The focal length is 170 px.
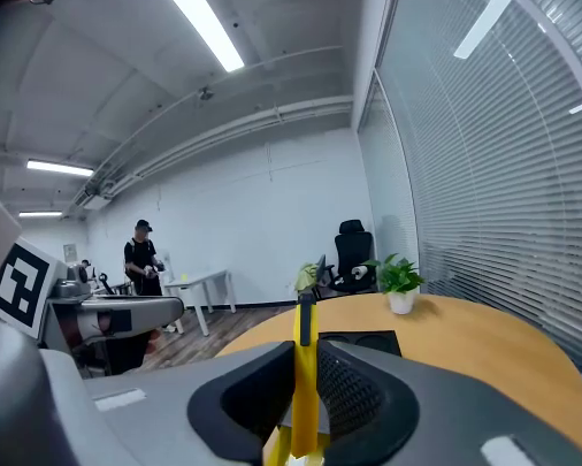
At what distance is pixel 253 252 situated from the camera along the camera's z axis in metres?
2.718

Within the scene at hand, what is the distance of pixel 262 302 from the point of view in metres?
2.705

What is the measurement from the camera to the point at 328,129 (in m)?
2.452

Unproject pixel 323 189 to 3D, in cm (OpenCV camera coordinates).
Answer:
(46.6, -63.8, 246.8)

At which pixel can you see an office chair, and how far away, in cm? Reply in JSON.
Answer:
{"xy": [351, 257], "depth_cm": 217.3}

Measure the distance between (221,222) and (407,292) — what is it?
9.272ft

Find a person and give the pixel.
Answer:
(143, 261)

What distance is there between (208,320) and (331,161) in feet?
10.056

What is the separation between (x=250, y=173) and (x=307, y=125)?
45.67 inches

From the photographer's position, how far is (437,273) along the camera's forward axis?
786 mm

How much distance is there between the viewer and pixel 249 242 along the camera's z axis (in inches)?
107.52

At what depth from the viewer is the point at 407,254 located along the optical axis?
3.856 ft

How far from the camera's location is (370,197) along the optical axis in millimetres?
2080

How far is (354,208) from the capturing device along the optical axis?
93.00 inches

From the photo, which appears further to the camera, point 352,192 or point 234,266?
point 234,266

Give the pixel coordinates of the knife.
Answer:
(304, 397)

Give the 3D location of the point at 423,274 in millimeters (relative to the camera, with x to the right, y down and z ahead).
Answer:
(882, 261, 943)

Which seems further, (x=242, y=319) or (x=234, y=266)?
(x=234, y=266)

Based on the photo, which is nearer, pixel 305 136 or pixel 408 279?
pixel 408 279

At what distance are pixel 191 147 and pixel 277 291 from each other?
8.564 feet
